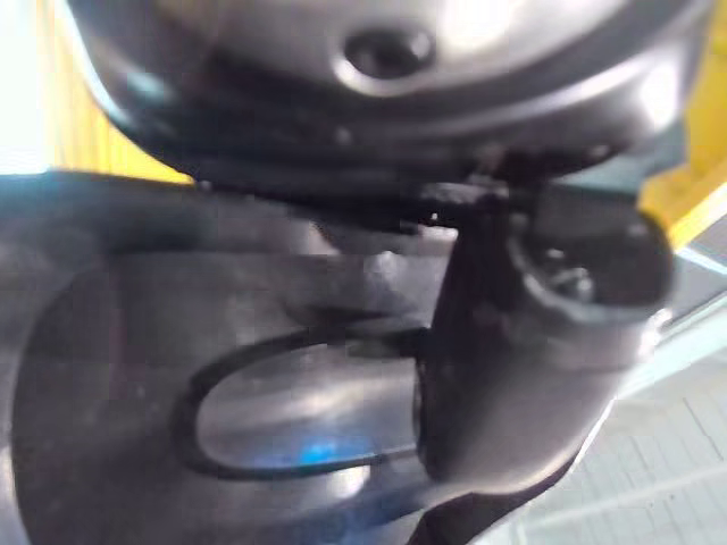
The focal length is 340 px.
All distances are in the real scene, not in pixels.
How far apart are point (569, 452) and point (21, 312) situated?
105mm

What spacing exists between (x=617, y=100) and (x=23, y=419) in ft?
0.358

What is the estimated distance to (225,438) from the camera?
0.079 meters

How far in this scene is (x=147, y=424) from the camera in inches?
2.76

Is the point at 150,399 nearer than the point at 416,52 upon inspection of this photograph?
No

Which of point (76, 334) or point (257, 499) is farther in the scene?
point (257, 499)

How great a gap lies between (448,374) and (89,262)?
2.74 inches

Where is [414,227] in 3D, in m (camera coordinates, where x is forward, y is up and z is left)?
(0.078, 0.015, -0.008)

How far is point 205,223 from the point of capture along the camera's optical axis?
0.065m

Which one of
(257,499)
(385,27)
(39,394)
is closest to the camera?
(385,27)

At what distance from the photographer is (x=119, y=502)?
0.071 metres

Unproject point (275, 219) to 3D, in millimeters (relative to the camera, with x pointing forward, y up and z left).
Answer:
(68, 15, 21)

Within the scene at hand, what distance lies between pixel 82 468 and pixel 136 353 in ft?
0.081

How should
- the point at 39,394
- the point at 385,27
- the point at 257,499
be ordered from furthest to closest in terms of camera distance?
1. the point at 257,499
2. the point at 39,394
3. the point at 385,27

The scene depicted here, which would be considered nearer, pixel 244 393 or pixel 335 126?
pixel 335 126

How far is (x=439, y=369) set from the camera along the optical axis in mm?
69

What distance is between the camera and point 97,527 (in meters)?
0.069

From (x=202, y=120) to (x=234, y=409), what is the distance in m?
0.060

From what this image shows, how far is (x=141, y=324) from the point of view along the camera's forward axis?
67 millimetres

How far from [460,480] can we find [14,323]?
92mm

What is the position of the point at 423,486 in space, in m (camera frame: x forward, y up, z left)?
(0.096, -0.055, -0.013)

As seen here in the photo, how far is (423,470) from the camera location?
0.092 meters

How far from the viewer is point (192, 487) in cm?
7.8
